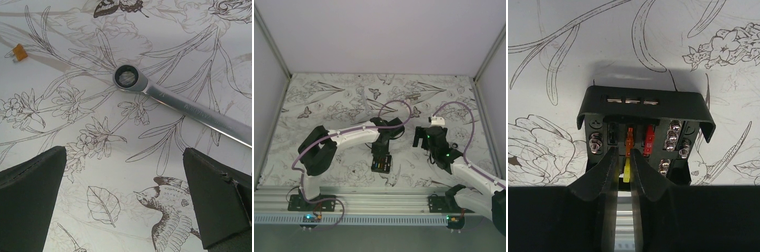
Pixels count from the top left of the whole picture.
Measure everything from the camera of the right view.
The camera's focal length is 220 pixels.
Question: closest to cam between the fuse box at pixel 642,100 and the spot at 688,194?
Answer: the spot at 688,194

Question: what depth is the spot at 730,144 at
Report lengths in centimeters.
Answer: 19.7 centimeters

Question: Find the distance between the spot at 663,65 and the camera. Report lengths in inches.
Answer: 5.7 inches

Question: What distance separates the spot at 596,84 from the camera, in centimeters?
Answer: 15.5 centimeters

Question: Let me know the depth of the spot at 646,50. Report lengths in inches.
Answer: 5.5 inches

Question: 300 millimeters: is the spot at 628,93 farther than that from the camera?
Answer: no

